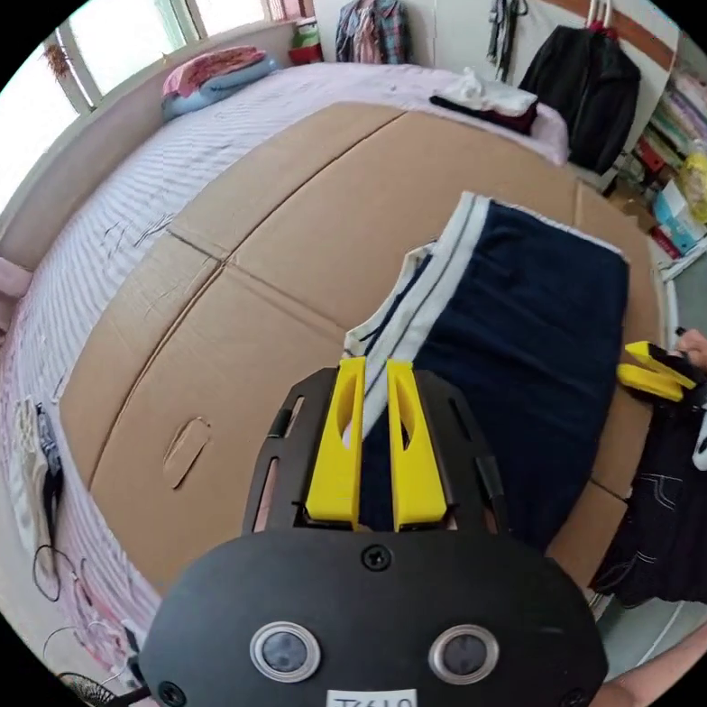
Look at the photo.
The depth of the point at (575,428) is 9.2 inches.
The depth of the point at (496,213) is 14.0 inches.
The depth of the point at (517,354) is 10.8 inches.
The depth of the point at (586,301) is 11.3 inches.
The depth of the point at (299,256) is 15.7 inches.
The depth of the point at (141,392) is 13.8 inches.
